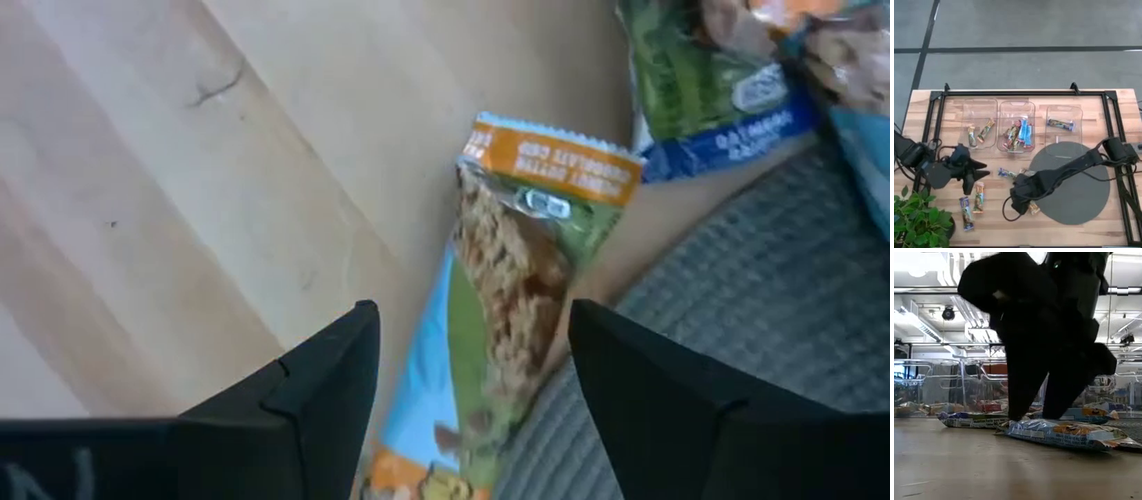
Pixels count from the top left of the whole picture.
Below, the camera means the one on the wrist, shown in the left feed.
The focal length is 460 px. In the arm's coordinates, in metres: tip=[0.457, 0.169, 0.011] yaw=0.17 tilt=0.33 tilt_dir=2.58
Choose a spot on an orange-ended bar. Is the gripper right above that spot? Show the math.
Orange-ended bar: at (522, 264)
Spot straight below the gripper: (486, 325)
Error right in the image ≈ 0.008 m
Error up in the image ≈ 0.015 m
Image right, in the arm's axes = (cos(yaw), sin(yaw)) = (cos(0.17), sin(0.17)) = (0.986, 0.169)
Image up, in the arm's axes = (-sin(yaw), cos(yaw)) = (-0.169, 0.986)
Move = error right × image right + error up × image up = 0.008 × (0.986, 0.169) + 0.015 × (-0.169, 0.986) = (0.005, 0.016) m
New position = tip + move = (0.457, 0.169) + (0.005, 0.016) = (0.462, 0.185) m
Length of the move = √(0.005² + 0.016²) = 0.017 m
Lined up (within 0.02 m)? 0.017 < 0.02, so yes
